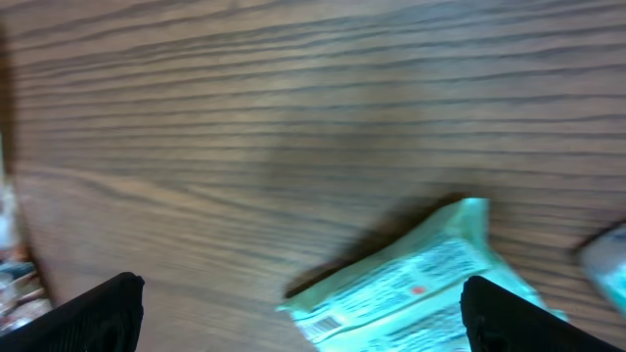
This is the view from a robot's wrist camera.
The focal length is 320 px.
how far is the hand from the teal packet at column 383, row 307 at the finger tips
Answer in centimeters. 7.6
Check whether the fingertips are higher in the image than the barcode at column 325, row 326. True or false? true
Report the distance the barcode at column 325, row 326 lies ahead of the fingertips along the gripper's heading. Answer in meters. 0.048
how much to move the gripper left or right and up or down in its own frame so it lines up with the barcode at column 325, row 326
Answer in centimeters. 0.8 to the right, then 7.3 down
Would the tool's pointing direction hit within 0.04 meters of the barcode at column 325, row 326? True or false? false
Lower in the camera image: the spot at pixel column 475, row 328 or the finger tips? the spot at pixel column 475, row 328
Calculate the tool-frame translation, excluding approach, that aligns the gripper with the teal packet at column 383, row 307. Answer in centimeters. 3.6 to the right, then 5.2 down
